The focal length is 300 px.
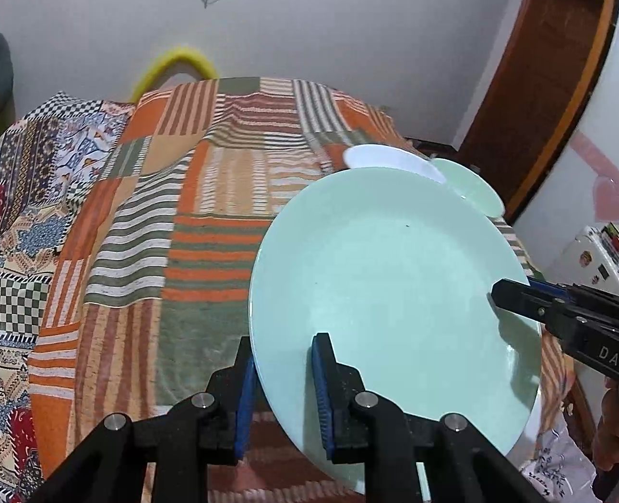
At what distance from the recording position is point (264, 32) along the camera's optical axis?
114.3 cm

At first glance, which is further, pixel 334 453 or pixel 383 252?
pixel 383 252

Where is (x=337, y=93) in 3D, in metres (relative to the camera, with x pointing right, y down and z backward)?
(0.082, -0.440, -0.738)

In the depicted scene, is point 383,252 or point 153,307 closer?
point 383,252

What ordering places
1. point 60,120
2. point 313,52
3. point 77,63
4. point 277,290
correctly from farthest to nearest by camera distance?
point 313,52 → point 77,63 → point 60,120 → point 277,290

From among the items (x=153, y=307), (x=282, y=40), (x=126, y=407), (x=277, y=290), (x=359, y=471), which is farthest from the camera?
(x=282, y=40)

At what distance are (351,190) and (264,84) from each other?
67.4 cm

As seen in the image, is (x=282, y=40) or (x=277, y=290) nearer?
(x=277, y=290)

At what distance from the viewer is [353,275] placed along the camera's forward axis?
0.467ft

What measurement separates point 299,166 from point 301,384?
0.358 metres

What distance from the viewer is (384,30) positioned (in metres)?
1.304

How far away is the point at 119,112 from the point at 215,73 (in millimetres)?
787

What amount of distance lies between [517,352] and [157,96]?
0.835 meters

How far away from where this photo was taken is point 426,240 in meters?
0.168

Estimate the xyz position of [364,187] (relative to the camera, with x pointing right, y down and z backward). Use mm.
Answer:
(31, -36, -162)

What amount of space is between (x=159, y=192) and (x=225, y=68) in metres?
1.239

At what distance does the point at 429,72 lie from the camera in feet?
5.302

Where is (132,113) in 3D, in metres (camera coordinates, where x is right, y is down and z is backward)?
(-0.464, -0.379, -0.626)

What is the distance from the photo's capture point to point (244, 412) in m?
0.072

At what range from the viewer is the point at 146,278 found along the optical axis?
0.854 feet

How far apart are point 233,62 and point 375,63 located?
828mm

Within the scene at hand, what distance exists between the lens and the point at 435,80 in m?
1.678

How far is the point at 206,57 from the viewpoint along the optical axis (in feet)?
3.731
